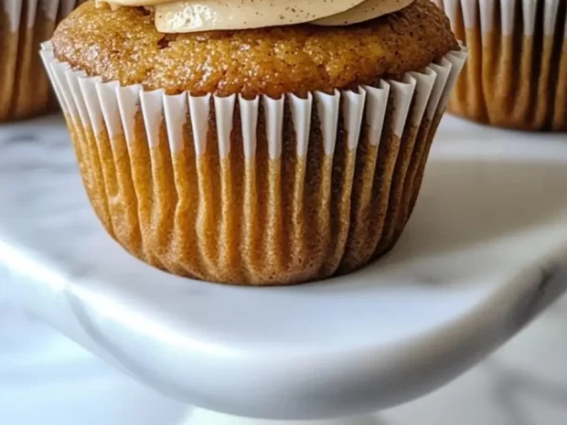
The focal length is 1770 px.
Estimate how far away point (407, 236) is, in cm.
30.7
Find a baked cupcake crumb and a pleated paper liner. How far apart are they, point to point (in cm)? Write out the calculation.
Baked cupcake crumb: pixel (252, 52), depth: about 29.3 cm
Pleated paper liner: pixel (256, 172), depth: about 29.5 cm
Offset in the image plane: about 2.0 cm
Depth offset = 29.5 - 29.3 = 0.2 cm
Straight-line distance = sqrt(offset in the image plane^2 + depth offset^2) = sqrt(2.0^2 + 0.2^2) = 2.0 cm
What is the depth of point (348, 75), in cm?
29.2
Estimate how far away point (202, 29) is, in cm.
29.5
